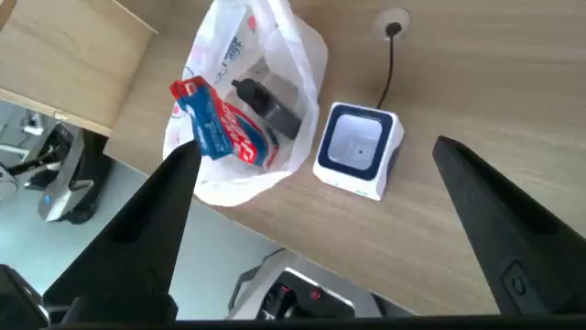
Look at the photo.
How far back from the lens is the surface at x=552, y=60 (centimeters)?

37.9 centimeters.

Which lies at a shorter distance from the camera: the surface at x=127, y=71 or the surface at x=23, y=78?

The surface at x=23, y=78.

Relative to the camera, is the surface at x=102, y=107 farther off than the surface at x=350, y=178?

Yes.

How far from the camera would you say the surface at x=449, y=48 is (centimeters)?

43.9 centimeters.

Give me the depth of the surface at x=31, y=196. (in centimeters)

216.7 centimeters.

Taking depth into account, what's the distance between the surface at x=552, y=60 and the surface at x=449, y=48 (centimeters)?

12.2 centimeters.

Checking: how far is the surface at x=350, y=178 from the surface at x=23, y=78 (centimeters)?

68.2 centimeters.

